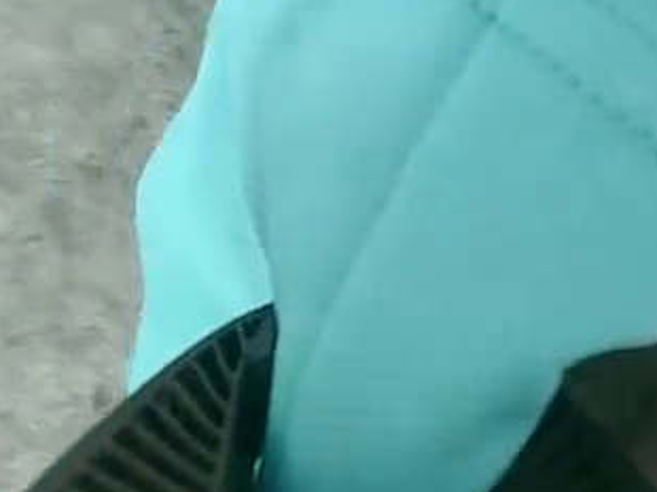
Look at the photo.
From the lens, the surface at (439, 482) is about 105 mm away.
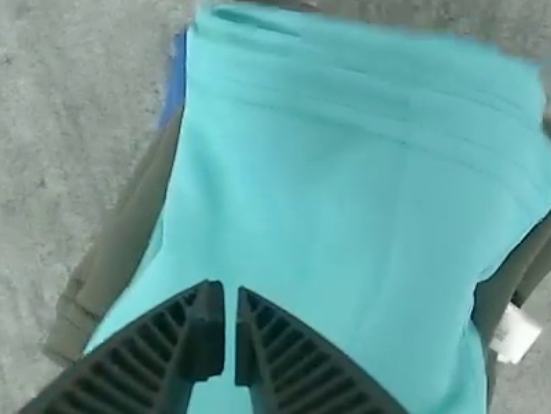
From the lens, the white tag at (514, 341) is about 205 mm away.
